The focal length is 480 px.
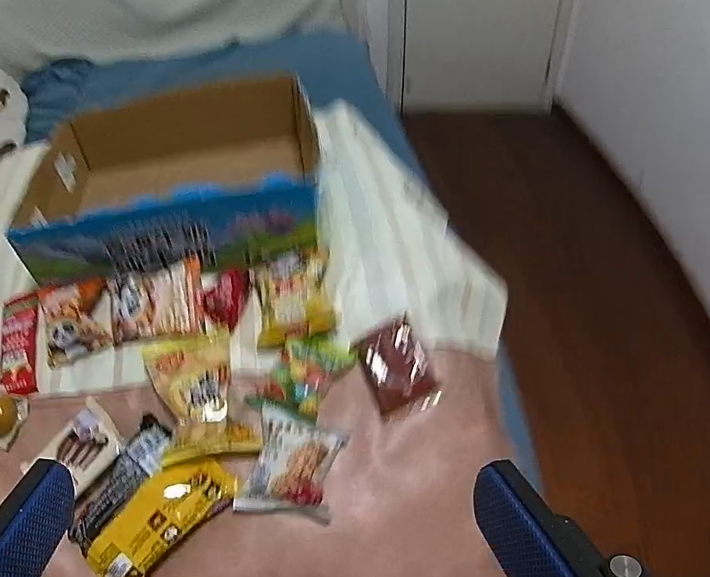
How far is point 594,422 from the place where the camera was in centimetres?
125.9

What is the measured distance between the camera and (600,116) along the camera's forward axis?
190.5 centimetres

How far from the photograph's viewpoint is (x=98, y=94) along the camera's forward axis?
4.536ft

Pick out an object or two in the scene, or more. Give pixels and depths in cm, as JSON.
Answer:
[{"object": "brown packet", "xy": [398, 369], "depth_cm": 44.6}, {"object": "yellow bag", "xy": [160, 518], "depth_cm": 35.9}]

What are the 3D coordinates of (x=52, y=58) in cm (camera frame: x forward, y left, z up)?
(142.7, 109.6, 90.5)

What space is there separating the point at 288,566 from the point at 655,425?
1.347 meters

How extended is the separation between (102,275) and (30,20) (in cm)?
157.8

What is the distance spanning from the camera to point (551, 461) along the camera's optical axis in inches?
46.89

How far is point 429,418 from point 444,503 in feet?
0.261

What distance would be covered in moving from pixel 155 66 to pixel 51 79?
423 millimetres

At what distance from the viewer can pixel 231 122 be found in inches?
23.40

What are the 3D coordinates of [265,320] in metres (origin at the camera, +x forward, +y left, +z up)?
(0.466, 0.086, -0.031)

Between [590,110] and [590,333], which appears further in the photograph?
[590,110]

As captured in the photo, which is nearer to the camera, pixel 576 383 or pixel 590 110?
pixel 576 383

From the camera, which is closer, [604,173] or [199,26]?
[199,26]

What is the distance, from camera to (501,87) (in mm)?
2133

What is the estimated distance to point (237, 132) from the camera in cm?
60.3

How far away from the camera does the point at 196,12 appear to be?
148.5cm
